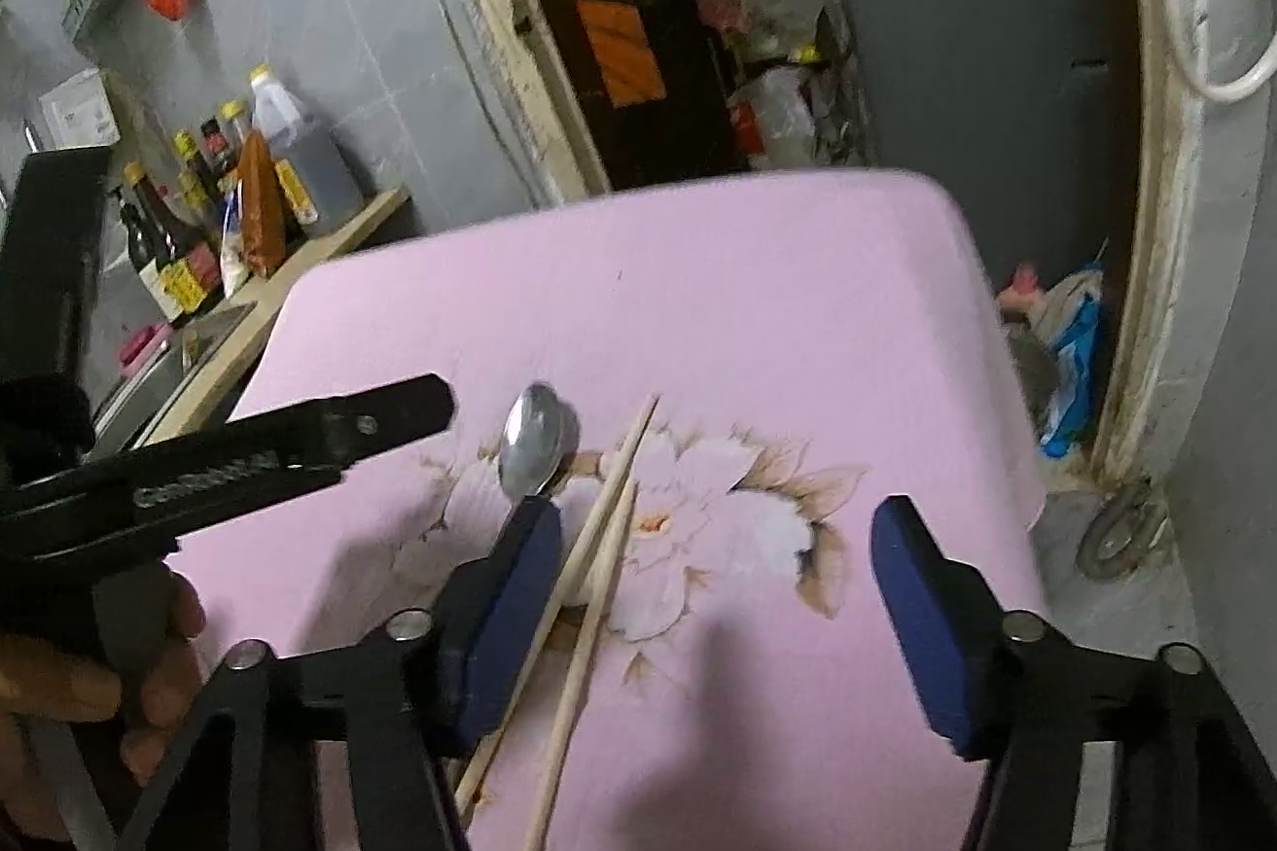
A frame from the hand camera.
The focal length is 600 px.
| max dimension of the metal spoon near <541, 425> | 45 mm |
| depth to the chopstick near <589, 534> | 207 mm |
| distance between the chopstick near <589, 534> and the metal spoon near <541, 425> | 56 mm |
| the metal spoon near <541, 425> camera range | 240 mm |
